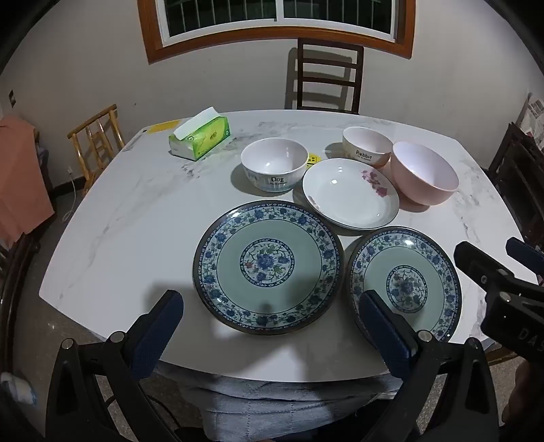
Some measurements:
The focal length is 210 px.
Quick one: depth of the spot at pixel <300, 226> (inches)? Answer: 12.1 in.
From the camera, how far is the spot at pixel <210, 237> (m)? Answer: 0.292 m.
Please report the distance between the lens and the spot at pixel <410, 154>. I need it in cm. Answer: 34.7 cm.
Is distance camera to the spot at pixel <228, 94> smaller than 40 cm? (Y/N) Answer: N.
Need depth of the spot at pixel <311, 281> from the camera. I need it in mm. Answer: 260 mm.
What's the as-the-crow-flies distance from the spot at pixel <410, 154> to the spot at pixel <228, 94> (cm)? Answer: 106.7 cm.
